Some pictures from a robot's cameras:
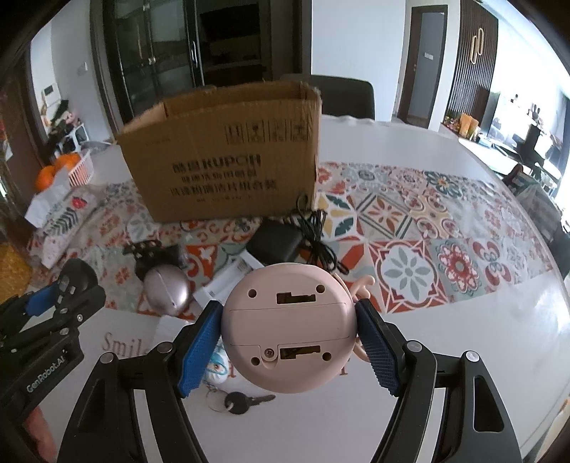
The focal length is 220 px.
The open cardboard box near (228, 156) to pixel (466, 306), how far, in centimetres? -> It's about 32.8 cm.
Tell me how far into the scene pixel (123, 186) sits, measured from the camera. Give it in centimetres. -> I'd estimate 37.0 cm.
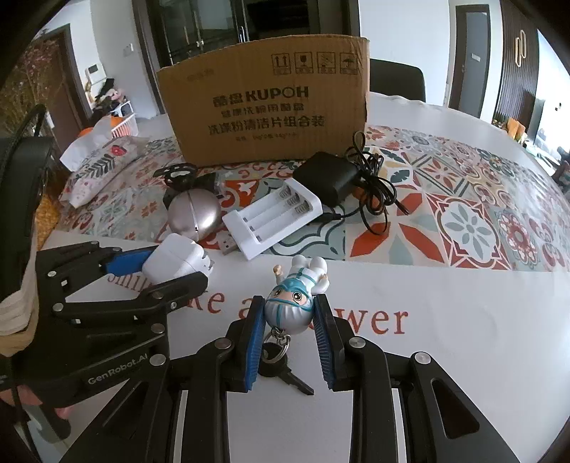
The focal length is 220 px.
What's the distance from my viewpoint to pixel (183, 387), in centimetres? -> That's 6.1 cm.
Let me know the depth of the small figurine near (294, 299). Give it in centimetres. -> About 10.3 cm from the camera.
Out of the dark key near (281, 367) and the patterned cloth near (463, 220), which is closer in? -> It's the dark key.
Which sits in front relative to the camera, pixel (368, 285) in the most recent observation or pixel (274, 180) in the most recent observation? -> Going with pixel (368, 285) in the most recent observation.
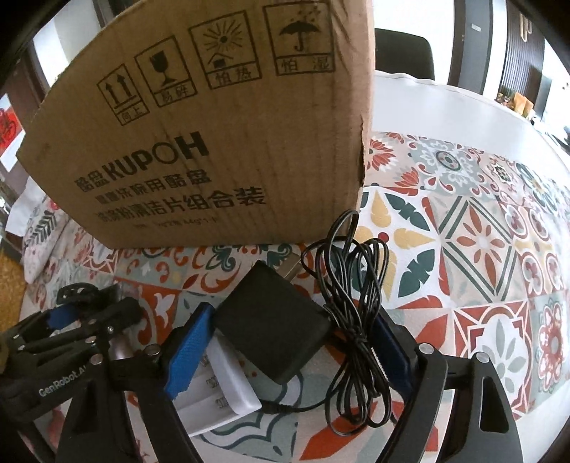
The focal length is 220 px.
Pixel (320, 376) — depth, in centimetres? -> Depth: 10.2 cm.
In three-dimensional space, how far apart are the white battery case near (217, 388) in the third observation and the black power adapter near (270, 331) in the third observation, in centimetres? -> approx 4.6 cm
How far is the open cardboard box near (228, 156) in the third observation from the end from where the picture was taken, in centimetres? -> It's roughly 20.7 cm from the lens.
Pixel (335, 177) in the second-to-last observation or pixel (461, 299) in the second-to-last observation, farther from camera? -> That would be pixel (335, 177) in the second-to-last observation.
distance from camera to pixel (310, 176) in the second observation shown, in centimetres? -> About 18.8 cm.
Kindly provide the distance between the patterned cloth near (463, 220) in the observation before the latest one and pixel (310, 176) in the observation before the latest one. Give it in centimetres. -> Somewhere around 16.6 cm.
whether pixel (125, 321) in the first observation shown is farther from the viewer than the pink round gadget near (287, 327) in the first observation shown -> Yes.
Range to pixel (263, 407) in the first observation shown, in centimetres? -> About 15.0 cm.
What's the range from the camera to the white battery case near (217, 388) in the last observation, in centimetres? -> 9.3 cm or so.
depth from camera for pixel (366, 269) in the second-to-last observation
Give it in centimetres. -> Close to 15.4 cm.
